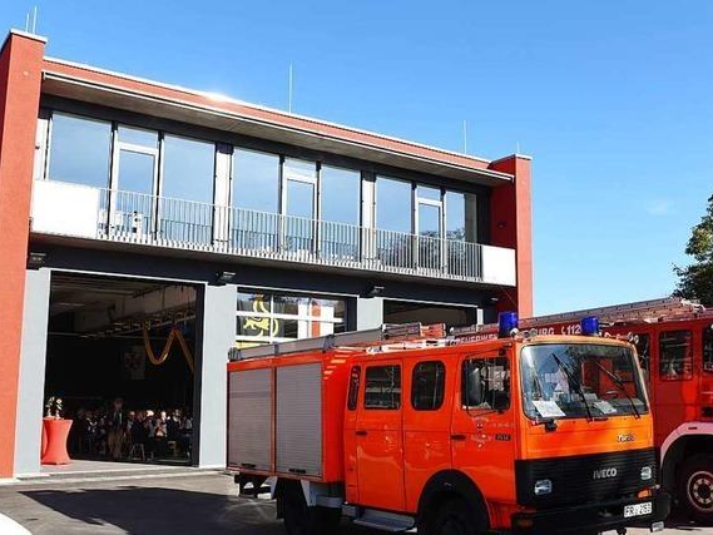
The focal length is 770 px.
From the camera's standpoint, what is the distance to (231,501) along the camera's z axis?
13.4 meters

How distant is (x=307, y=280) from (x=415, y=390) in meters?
12.6

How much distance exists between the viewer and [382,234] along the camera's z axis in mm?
22466

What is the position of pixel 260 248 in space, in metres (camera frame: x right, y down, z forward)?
(-2.49, -0.49, 19.89)

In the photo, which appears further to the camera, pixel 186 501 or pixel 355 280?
pixel 355 280

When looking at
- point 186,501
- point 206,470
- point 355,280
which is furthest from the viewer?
point 355,280

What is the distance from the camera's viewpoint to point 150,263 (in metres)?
18.5

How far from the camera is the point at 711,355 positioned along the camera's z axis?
10.8 metres

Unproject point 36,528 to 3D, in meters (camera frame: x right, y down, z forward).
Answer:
(-4.42, 3.61, 10.62)

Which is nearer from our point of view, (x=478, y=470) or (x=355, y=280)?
(x=478, y=470)

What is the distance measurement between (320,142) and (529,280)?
8.41 metres

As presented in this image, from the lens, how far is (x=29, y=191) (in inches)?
648

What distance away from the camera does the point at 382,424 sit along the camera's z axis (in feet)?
29.2

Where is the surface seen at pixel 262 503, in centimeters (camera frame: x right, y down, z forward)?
(-161, 404, 1322)

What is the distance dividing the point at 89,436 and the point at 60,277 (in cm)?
777

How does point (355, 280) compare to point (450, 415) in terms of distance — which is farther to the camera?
point (355, 280)

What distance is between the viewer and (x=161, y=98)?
1809 centimetres

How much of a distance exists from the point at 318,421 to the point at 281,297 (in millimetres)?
11686

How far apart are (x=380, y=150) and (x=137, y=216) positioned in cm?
723

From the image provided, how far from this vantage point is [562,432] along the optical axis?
291 inches

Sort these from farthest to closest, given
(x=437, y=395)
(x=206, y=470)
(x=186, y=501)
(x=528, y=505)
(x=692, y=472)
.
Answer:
1. (x=206, y=470)
2. (x=186, y=501)
3. (x=692, y=472)
4. (x=437, y=395)
5. (x=528, y=505)

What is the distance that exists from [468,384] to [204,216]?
12639mm

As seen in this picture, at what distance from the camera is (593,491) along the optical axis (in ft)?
24.5
